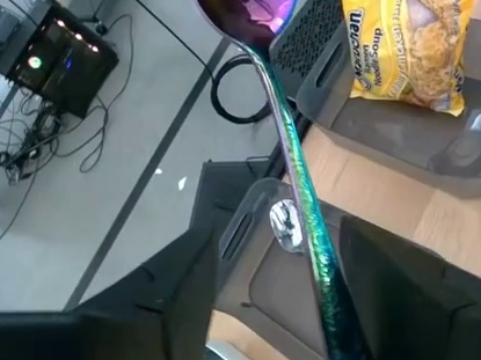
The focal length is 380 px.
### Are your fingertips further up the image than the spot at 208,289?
yes

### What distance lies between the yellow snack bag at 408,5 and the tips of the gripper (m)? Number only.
0.304

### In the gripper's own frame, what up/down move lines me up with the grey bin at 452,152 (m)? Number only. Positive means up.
-0.061

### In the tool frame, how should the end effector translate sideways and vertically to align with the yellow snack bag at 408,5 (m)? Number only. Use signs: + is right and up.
[0.137, 0.075]

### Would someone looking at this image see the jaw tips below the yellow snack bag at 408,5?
yes

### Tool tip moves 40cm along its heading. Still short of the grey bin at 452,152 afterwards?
no

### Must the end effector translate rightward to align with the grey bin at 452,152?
yes

